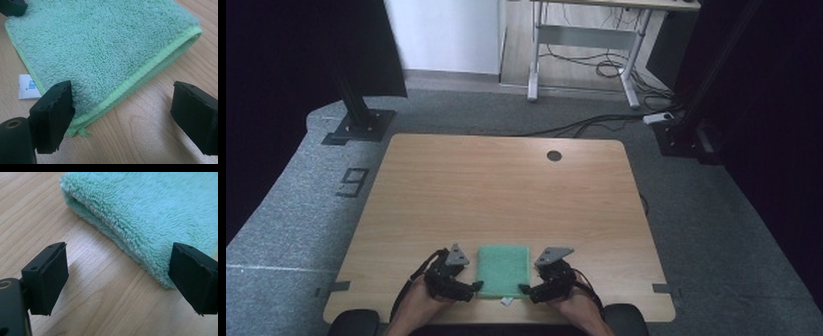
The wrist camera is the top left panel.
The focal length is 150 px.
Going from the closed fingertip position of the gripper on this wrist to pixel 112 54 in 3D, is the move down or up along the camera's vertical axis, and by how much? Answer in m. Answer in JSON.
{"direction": "up", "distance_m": 0.024}

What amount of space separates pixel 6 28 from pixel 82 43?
7.0 cm

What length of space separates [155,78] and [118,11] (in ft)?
0.190

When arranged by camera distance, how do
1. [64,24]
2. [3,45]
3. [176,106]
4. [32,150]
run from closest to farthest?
[32,150], [176,106], [64,24], [3,45]

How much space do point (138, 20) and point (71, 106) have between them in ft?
0.229

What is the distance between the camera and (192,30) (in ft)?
0.304

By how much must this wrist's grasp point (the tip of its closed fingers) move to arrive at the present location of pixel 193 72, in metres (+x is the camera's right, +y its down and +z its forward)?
(0.057, -0.014, 0.003)

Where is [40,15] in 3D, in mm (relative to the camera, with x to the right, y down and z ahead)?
(-58, -56, 124)

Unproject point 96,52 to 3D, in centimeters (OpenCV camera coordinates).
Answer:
(-0.8, -2.0, 9.9)

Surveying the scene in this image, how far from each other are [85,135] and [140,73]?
57 millimetres

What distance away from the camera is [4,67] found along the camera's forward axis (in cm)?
13.6

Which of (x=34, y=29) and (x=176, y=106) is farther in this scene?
(x=34, y=29)

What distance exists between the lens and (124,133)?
102 millimetres

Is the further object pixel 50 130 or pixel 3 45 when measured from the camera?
pixel 3 45

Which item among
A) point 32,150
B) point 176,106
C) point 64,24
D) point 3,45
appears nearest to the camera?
point 32,150

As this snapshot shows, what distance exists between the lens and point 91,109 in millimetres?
87

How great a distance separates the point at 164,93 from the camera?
0.111 meters

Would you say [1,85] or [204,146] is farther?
[1,85]

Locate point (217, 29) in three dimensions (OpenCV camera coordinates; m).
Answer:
(0.096, -0.046, 0.129)

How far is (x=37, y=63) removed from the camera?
0.336 feet

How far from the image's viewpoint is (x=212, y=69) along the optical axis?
0.376ft

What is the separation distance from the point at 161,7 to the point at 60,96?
0.082 m

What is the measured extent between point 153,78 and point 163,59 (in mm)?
24

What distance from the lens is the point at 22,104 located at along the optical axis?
0.389 ft

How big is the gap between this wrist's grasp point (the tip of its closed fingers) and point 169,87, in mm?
37

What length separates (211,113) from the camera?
0.061 metres

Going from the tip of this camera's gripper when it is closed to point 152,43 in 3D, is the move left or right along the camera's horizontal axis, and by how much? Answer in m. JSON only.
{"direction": "right", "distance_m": 0.018}
